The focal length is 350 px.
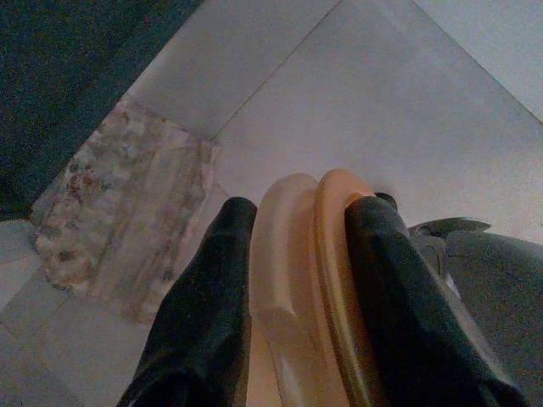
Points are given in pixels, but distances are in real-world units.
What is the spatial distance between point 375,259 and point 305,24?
2.111ft

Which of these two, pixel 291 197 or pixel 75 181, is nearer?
pixel 291 197

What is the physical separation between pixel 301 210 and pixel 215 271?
2.8 cm

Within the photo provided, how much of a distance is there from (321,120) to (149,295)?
1.467ft

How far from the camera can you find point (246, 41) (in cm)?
62.4

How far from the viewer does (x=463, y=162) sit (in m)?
0.603

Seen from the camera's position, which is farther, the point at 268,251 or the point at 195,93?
the point at 195,93

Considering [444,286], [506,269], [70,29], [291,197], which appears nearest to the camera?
[444,286]

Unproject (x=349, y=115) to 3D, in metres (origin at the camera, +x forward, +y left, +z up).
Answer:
(0.624, -0.136, 0.157)

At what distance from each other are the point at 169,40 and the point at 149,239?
14.15 inches

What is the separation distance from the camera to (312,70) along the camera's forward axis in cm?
62.6

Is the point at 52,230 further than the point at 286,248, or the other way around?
the point at 52,230

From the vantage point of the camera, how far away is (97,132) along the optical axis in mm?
615

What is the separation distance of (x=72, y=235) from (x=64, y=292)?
113 mm

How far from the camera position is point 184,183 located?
628 millimetres

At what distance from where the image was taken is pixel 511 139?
590mm

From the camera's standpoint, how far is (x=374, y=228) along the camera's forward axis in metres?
0.072

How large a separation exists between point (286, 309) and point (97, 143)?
65.0 cm

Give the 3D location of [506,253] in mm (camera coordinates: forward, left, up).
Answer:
(252, -170, -38)

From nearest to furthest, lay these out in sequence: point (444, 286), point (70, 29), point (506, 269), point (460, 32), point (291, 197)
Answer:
1. point (444, 286)
2. point (291, 197)
3. point (506, 269)
4. point (70, 29)
5. point (460, 32)

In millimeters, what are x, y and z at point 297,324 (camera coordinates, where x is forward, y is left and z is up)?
(62, -4, -22)

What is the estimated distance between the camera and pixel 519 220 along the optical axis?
597mm

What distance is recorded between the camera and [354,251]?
7.4 cm
